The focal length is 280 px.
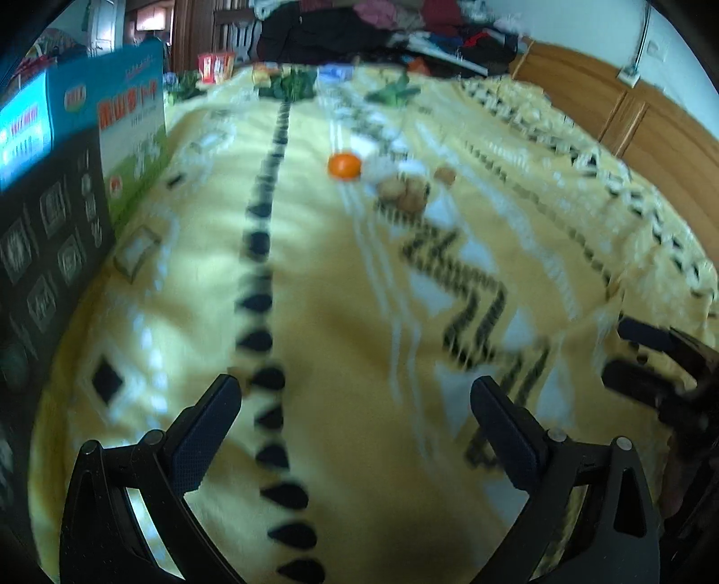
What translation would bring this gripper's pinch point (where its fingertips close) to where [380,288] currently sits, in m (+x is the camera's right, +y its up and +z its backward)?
(0.013, 0.041, -0.024)

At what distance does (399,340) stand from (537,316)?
113 millimetres

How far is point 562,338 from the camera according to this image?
15.6 centimetres

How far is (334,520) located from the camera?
8.1 cm

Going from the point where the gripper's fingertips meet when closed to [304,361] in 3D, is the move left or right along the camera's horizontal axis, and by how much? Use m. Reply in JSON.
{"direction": "left", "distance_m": 0.024}

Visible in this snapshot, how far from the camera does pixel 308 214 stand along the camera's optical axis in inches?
7.38

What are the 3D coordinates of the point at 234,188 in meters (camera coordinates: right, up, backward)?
(-0.099, 0.089, -0.193)

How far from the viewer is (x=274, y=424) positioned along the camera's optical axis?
10.2 cm

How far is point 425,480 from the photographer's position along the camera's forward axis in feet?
0.318

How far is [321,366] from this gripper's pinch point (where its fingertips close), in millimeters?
20

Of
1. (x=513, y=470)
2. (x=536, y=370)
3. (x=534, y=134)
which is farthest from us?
(x=534, y=134)

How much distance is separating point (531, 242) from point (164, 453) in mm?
300

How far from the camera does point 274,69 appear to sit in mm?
573

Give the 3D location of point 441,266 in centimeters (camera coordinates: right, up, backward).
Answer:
(5.6, 2.2, -18.2)

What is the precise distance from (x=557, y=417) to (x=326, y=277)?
0.163m

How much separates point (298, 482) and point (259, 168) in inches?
9.68

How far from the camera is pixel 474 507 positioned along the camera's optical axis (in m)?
0.089

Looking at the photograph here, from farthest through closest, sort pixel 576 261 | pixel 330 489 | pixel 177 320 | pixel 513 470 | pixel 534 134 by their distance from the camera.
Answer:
pixel 534 134
pixel 576 261
pixel 177 320
pixel 330 489
pixel 513 470

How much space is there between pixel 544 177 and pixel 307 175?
42.7 cm

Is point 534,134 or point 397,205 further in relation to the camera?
point 534,134

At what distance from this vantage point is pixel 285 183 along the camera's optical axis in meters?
0.218

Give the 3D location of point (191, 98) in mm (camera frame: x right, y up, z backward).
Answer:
(-387, 467, -423)

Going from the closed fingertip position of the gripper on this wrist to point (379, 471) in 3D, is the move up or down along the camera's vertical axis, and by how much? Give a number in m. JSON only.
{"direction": "down", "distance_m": 0.036}

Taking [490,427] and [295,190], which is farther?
[295,190]

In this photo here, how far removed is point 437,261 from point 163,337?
173 millimetres

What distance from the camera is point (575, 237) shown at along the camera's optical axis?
0.238m
